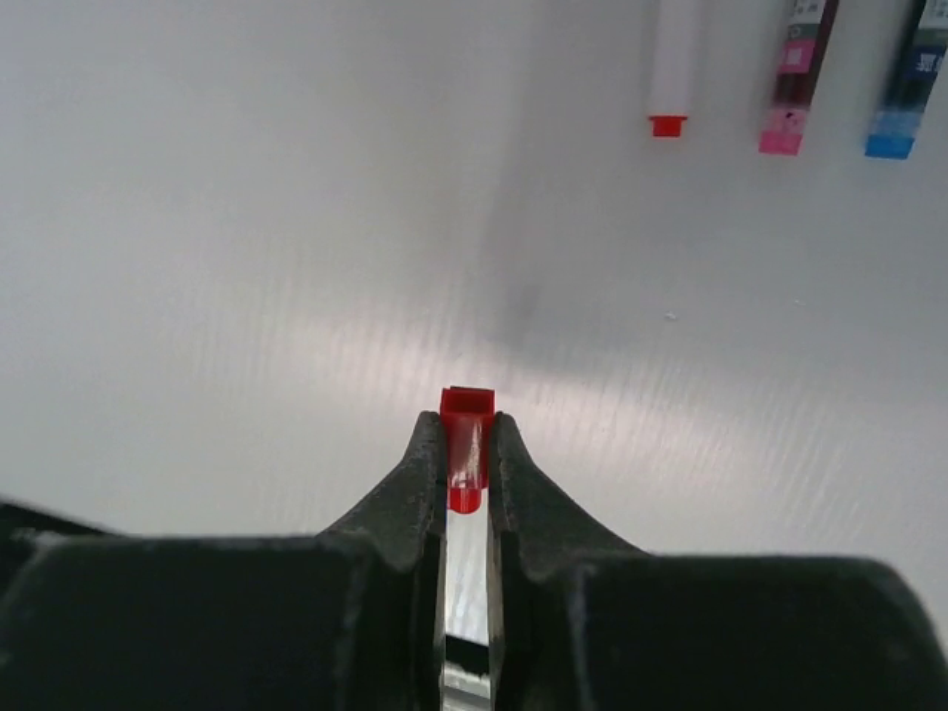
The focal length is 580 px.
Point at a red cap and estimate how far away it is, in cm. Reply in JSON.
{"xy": [465, 408], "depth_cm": 13.9}
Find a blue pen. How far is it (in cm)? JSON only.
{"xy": [920, 55], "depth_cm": 13.2}
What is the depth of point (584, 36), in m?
0.149
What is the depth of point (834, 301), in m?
0.160
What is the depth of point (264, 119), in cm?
17.1
